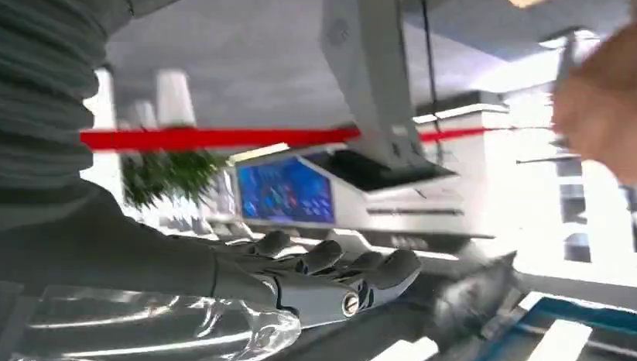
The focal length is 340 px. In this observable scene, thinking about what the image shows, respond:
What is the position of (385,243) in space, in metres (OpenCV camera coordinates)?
(1.209, 1.147, 6.099)

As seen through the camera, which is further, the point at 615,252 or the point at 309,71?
the point at 615,252

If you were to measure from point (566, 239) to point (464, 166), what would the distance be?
1767 mm

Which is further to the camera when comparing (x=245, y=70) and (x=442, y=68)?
(x=442, y=68)

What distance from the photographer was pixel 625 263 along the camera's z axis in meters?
4.446

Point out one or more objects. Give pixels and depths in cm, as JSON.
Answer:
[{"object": "blue-lit screen", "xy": [285, 190], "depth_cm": 780.4}]

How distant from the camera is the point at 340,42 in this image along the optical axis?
1101mm

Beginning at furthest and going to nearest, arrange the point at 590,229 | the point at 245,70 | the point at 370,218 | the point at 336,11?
the point at 370,218
the point at 590,229
the point at 245,70
the point at 336,11

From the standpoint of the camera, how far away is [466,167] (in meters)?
5.135

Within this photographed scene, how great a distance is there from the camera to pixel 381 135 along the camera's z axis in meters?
1.030

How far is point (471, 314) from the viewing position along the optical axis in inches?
114.01

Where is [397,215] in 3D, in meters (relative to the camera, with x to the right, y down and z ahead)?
(1.387, 0.619, 5.901)

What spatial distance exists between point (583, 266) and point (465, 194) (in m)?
1.864

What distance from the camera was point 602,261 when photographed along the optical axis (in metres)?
4.583

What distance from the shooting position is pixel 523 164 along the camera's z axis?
5.238 m

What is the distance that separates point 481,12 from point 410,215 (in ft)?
12.470

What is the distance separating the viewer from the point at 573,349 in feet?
8.782

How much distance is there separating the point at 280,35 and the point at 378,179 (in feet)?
5.559
